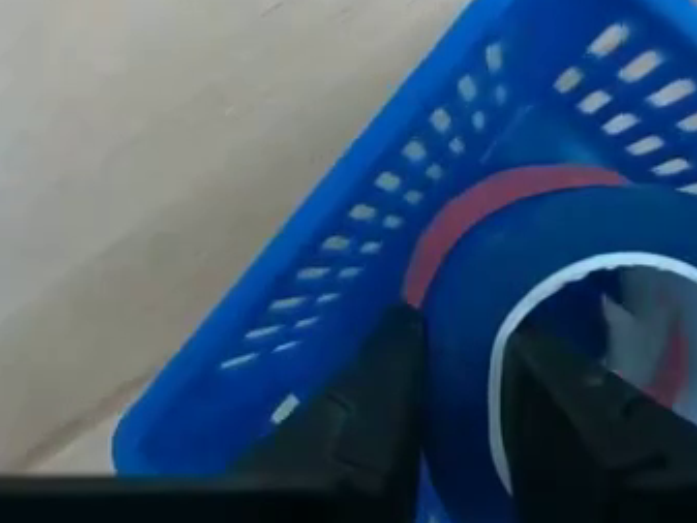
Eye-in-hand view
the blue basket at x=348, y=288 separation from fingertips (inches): 2.3
